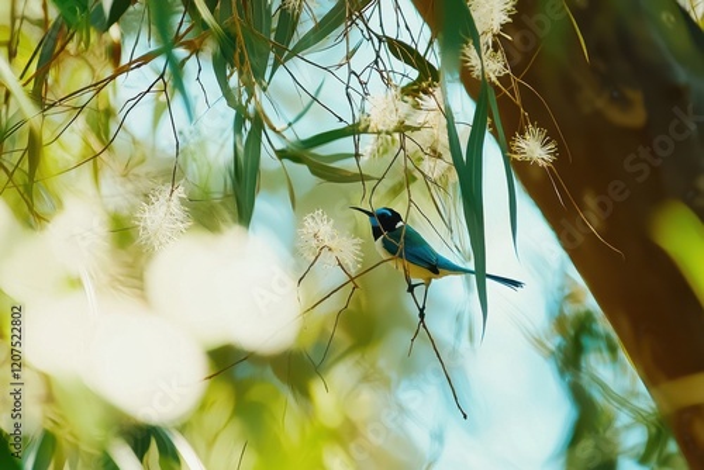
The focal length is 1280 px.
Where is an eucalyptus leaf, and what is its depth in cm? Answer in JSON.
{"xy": [323, 166], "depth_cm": 86.6}
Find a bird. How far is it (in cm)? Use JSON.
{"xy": [416, 252], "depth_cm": 85.8}
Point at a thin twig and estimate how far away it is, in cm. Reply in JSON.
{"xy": [444, 369], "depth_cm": 85.6}
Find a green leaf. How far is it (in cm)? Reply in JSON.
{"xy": [478, 196], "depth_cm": 71.1}
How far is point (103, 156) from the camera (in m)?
0.88
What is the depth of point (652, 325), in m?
0.72
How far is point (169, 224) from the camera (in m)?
0.85
